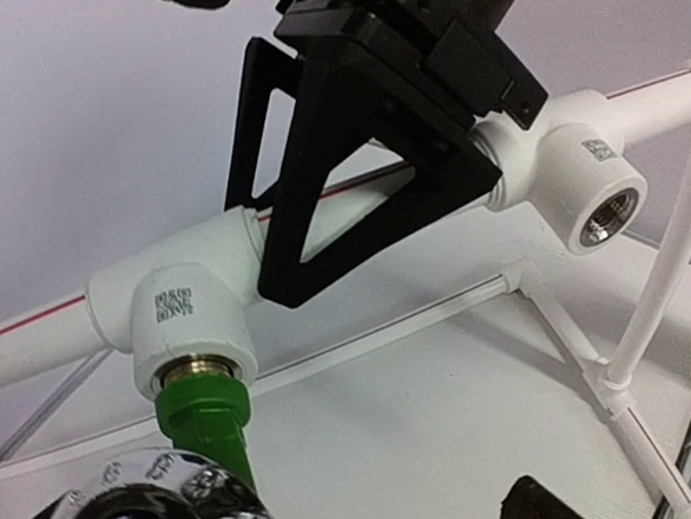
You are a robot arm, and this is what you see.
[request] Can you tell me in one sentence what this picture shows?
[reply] A black robotic gripper is at a white pipe between two white tee fittings, one of which has a green part attached below it, with more white pipework in the background.
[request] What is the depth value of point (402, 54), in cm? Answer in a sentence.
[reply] Point (402, 54) has a depth from the camera of 11.0 centimeters.
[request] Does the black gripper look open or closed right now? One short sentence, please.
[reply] The gripper looks closed around the pipe.
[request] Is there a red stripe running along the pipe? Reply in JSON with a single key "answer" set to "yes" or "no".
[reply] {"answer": "yes"}
